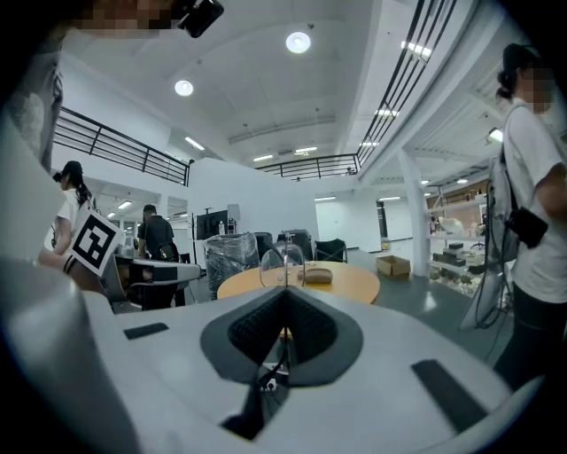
- z offset the case near (317, 276) from the table near (354, 285) (metres): 0.1
- depth order the surface at (353, 164) vs the surface at (367, 280) - farther: surface at (353, 164)
- the surface at (320, 212) vs the surface at (238, 269) farther: surface at (320, 212)
- the surface at (249, 133) depth estimate (metres): 5.9
